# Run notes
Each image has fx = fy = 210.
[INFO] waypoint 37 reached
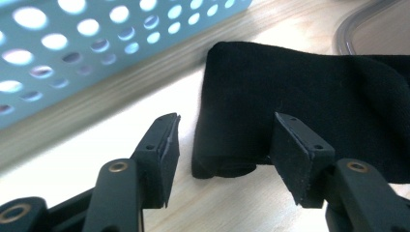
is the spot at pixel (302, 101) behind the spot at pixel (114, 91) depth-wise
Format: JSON {"estimate": false}
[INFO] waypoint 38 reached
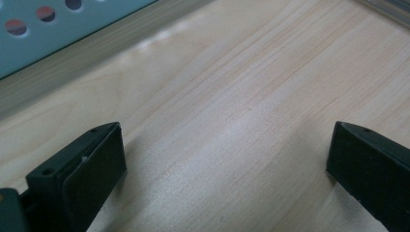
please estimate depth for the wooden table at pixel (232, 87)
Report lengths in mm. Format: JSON {"estimate_mm": 116}
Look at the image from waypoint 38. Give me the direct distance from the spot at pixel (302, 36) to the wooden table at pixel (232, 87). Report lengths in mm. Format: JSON {"estimate_mm": 62}
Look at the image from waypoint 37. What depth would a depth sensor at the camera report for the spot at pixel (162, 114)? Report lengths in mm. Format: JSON {"estimate_mm": 144}
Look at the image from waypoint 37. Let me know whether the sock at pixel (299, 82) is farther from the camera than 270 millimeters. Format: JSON {"estimate": false}
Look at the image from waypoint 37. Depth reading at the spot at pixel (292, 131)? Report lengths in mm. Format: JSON {"estimate_mm": 81}
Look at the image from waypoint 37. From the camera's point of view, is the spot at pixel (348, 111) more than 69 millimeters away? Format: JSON {"estimate": true}
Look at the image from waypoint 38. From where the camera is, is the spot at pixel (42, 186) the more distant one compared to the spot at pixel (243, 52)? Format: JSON {"estimate": false}
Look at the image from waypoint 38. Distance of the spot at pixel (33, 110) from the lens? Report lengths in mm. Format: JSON {"estimate_mm": 109}
